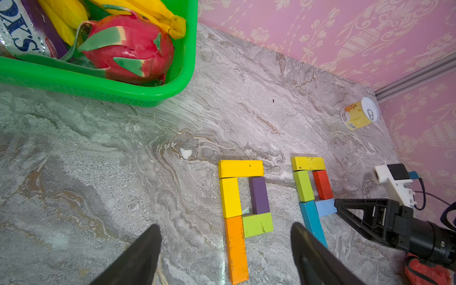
How far must the end effector move forward until its tips are level with the lime green block near (257, 223)? Answer in m. Just the number.
Answer: 0.127
How far must the end effector move forward until its tips are level with the red block near (320, 175)? Answer in m. Just the number.
Answer: 0.236
How far must the end effector move forward until its tips are level with the purple block near (257, 182)? Answer in m. Just the number.
Answer: 0.176
How far must the end effector move forward until its tips are level with the yellow block near (231, 168)? Answer in m. Just the number.
Answer: 0.177
